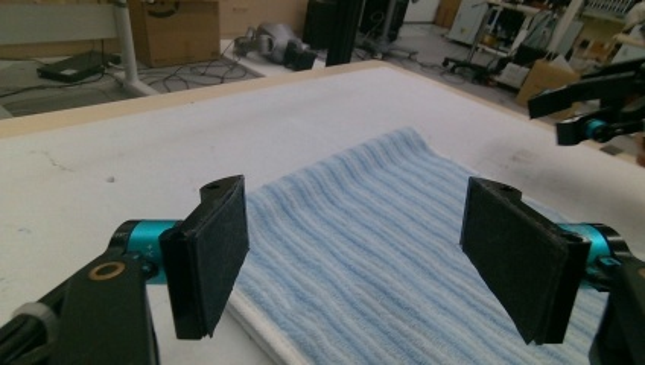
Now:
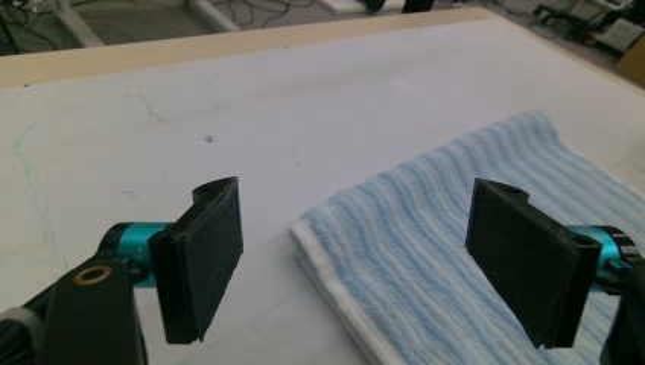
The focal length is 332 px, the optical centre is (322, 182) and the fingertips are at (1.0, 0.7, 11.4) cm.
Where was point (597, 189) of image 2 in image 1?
[456, 180]
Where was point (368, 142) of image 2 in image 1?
[260, 166]
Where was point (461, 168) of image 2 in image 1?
[337, 174]
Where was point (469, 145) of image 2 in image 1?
[344, 157]
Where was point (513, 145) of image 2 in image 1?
[385, 154]
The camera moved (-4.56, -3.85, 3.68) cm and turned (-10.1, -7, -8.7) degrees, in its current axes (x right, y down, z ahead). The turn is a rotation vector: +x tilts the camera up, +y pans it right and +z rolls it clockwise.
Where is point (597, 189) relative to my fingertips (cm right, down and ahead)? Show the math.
In image 1: (456, 180)
Lens distortion: small
Corrected for the turn = (456, 180) rotated by (10.1, 7, 8.7) degrees = (511, 144)
Parallax in x = 511 - 597 = -86 px
Pixels from centre = 511 - 322 = 189 px
Depth = (focal length * move right - pixels from centre * move ahead) / parallax = (332 * (-4.56) - 189 * 3.68) / (-86) = (-1513.92 - 695.52) / (-86) = -2209.44 / (-86) = 25.7 cm
Right of the camera ≈ 21.5 cm
Down from the camera ≈ 0.5 cm
Offset = (right, down, depth) - fingertips = (21.5, 0.5, 25.7) - (1.0, 0.7, 11.4) = (20.5, -0.2, 14.3) cm
Would the fingertips close on that exact spot? no
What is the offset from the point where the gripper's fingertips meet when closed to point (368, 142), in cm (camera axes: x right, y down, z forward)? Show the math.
In image 1: (260, 166)
Lens distortion: small
Corrected for the turn = (260, 166) rotated by (10.1, 7, 8.7) degrees = (308, 101)
Parallax in x = 308 - 368 = -60 px
Pixels from centre = 308 - 322 = -14 px
Depth = (focal length * move right - pixels from centre * move ahead) / parallax = (332 * (-4.56) - (-14) * 3.68) / (-60) = (-1513.92 - (-51.52)) / (-60) = -1462.4 / (-60) = 24.4 cm
Right of the camera = (x - centre x) * depth / focal length = (368 - 322) * 24.4 / 332 = 3.4 cm
Down from the camera = (y - centre y) * depth / focal length = (142 - 182) * 24.4 / 332 = -2.9 cm
Offset = (right, down, depth) - fingertips = (3.4, -2.9, 24.4) - (1.0, 0.7, 11.4) = (2.4, -3.6, 13.0) cm
Would the fingertips close on that exact spot? no
